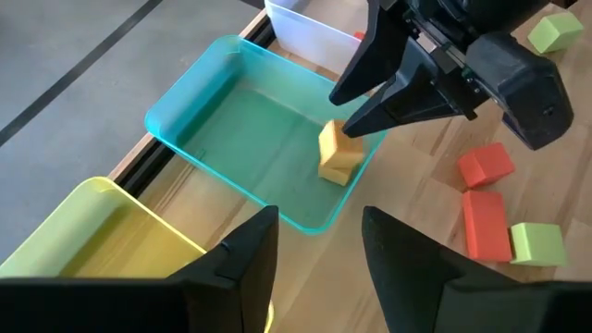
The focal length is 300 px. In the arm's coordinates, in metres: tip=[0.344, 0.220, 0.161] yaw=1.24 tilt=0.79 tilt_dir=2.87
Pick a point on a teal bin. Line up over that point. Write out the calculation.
Teal bin: pixel (214, 111)
Going straight down, the gripper lands at: (322, 274)
Gap right in the image ≈ -0.112 m
Gap up in the image ≈ 0.170 m
Image right, in the arm's axes = (cos(yaw), sin(yaw)) = (cos(1.24), sin(1.24)) = (0.325, 0.946)
Image up, in the arm's axes = (-sin(yaw), cos(yaw)) = (-0.946, 0.325)
Move = gap right × image right + gap up × image up = -0.112 × (0.325, 0.946) + 0.170 × (-0.946, 0.325) = (-0.197, -0.051) m
Goal = tip + move = (0.344, 0.220) + (-0.197, -0.051) = (0.147, 0.169) m
Length of the move = √((-0.197)² + (-0.051)²) = 0.203 m
Already lined up (within 0.02 m)? 0.203 ≥ 0.02, so no
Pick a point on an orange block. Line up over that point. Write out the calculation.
Orange block: pixel (339, 153)
Going straight down, the gripper lands at: (322, 274)
Gap right in the image ≈ 0.018 m
Gap up in the image ≈ 0.091 m
Image right, in the arm's axes = (cos(yaw), sin(yaw)) = (cos(1.24), sin(1.24)) = (0.325, 0.946)
Image up, in the arm's axes = (-sin(yaw), cos(yaw)) = (-0.946, 0.325)
Move = gap right × image right + gap up × image up = 0.018 × (0.325, 0.946) + 0.091 × (-0.946, 0.325) = (-0.080, 0.047) m
Goal = tip + move = (0.344, 0.220) + (-0.080, 0.047) = (0.264, 0.267) m
Length of the move = √((-0.080)² + 0.047²) = 0.093 m
Already lined up (within 0.02 m)? 0.093 ≥ 0.02, so no
